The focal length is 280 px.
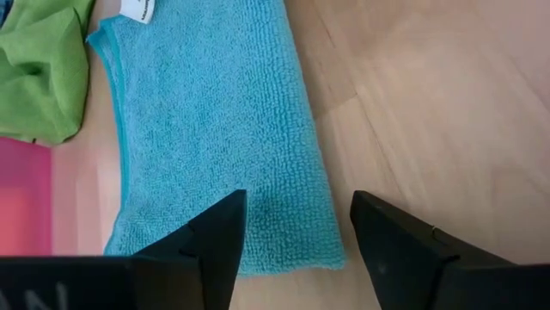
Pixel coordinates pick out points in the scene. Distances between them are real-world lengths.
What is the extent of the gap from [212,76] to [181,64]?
0.113 ft

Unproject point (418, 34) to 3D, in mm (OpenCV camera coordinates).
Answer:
(49, -43, 96)

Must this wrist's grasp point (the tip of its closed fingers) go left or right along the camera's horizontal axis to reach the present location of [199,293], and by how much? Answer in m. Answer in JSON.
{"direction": "left", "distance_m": 0.026}

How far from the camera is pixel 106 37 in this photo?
0.781 ft

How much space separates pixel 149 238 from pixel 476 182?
0.16 meters

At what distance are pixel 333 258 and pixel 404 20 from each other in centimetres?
9.0

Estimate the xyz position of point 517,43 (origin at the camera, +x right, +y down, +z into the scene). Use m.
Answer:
(0.070, -0.033, 0.080)

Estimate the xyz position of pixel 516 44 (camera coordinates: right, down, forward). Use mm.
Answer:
(69, -33, 80)

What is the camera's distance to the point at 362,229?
0.10 meters

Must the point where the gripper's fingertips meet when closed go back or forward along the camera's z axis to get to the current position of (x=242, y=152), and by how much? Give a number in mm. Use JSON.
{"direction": "forward", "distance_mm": 22}

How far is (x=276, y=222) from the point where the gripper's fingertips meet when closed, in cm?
1.4

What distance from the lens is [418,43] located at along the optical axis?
0.314ft

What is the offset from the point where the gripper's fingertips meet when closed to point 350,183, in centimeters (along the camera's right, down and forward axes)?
(1.8, -0.9, -0.4)

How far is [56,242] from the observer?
0.926 feet

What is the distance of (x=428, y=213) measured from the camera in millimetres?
89

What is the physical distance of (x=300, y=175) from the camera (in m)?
0.11

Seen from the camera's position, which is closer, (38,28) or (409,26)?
(409,26)

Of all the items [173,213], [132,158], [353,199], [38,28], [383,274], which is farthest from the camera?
[38,28]

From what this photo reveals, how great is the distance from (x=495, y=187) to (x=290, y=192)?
2.66 inches

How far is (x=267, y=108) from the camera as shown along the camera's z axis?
125mm

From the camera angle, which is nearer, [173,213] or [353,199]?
[353,199]

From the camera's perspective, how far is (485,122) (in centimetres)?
8.3

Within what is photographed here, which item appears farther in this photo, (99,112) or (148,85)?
(99,112)

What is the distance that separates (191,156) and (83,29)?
24.9 cm

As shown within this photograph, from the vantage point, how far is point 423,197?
9.1 centimetres

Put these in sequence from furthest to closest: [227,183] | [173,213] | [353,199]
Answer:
[173,213]
[227,183]
[353,199]
